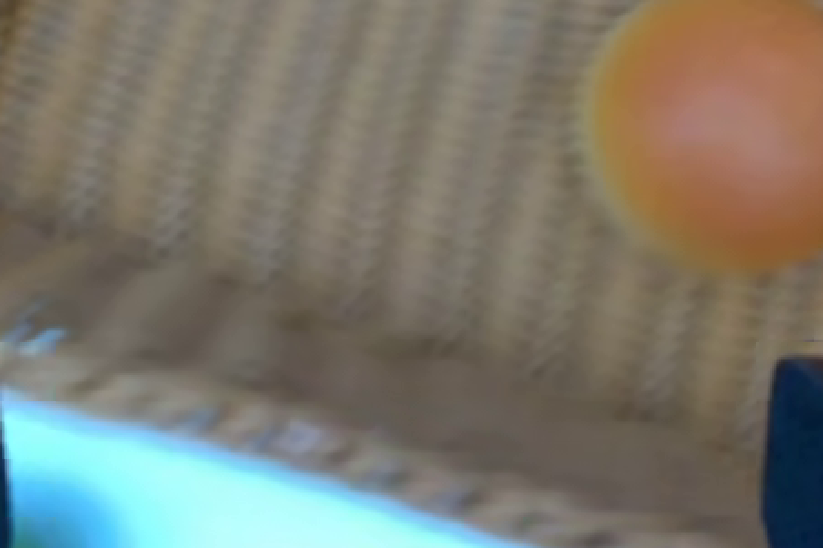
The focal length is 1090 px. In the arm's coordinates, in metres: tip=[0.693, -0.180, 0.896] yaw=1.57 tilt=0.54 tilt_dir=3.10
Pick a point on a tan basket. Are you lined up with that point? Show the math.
Tan basket: at (188, 19)
Where the gripper would land: (354, 363)
Error right in the image ≈ -0.043 m
Error up in the image ≈ 0.092 m
Image right, in the arm's axes = (cos(yaw), sin(yaw)) = (cos(1.57), sin(1.57)) = (0.001, 1.000)
Image up, in the arm's axes = (-sin(yaw), cos(yaw)) = (-1.000, 0.001)
Move = error right × image right + error up × image up = -0.043 × (0.001, 1.000) + 0.092 × (-1.000, 0.001) = (-0.092, -0.043) m
Goal = tip + move = (0.693, -0.180) + (-0.092, -0.043) = (0.601, -0.223) m
Length of the move = √((-0.092)² + (-0.043)²) = 0.102 m
Lined up (within 0.02 m)? 0.102 ≥ 0.02, so no
